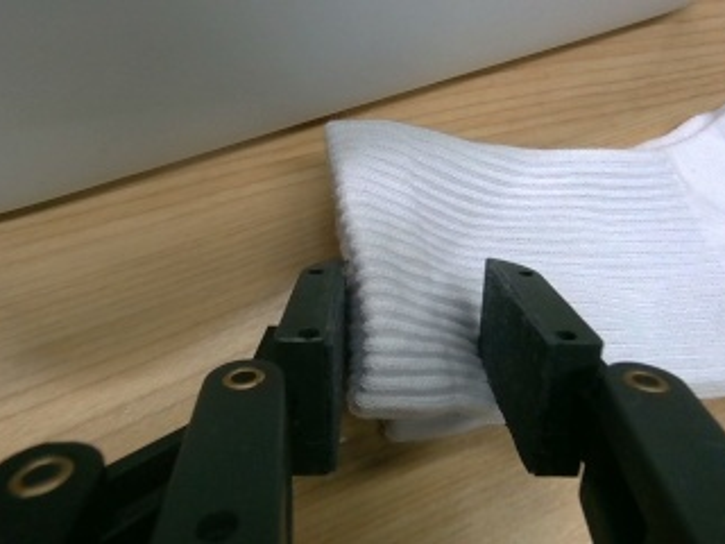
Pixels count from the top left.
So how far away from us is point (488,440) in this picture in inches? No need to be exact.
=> about 6 inches
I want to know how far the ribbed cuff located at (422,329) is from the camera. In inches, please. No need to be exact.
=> about 5 inches
